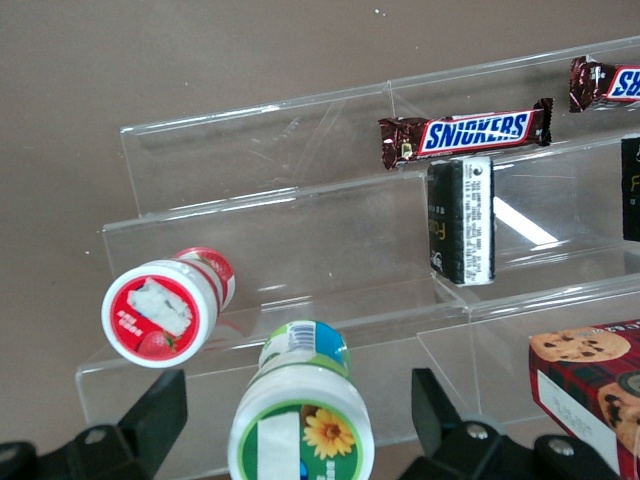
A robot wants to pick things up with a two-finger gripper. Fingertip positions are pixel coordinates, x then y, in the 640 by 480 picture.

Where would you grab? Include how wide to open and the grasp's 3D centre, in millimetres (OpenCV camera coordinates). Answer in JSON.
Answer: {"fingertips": [[107, 215], [129, 241]], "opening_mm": 31, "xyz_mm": [-188, -11, 349]}

